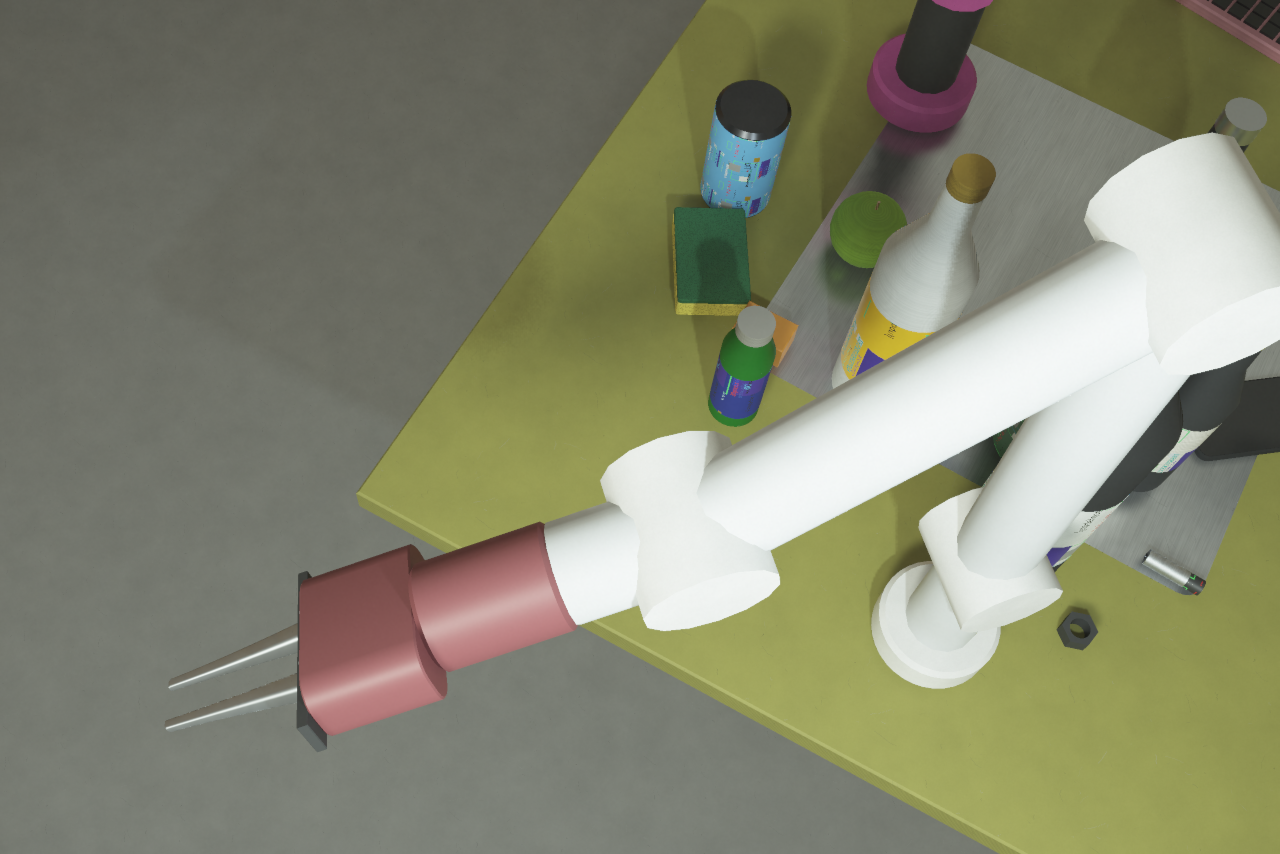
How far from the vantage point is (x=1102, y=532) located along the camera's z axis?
3.781ft

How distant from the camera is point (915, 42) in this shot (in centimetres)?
126.8

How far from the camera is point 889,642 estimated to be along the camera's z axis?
106.1 centimetres

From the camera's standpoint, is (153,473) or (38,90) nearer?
(153,473)

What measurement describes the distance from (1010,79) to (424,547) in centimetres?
112.3

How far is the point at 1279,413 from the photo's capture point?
3.964 ft

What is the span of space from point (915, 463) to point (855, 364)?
48.7cm

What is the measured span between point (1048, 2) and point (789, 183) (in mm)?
376

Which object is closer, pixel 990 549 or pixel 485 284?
pixel 990 549

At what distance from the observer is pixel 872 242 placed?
1.206 m

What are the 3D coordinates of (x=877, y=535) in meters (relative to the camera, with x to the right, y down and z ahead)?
(0.196, 0.090, 1.136)

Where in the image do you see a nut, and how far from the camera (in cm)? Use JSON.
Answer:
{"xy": [1084, 624], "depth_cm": 110.6}

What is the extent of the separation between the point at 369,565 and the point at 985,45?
3.089ft

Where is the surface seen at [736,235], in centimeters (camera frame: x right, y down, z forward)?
(8.6, -17.2, 123.1)

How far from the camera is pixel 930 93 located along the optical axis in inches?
51.56

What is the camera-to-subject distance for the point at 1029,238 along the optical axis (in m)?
1.285

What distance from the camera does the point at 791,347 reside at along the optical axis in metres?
1.212

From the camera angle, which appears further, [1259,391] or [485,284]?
[485,284]
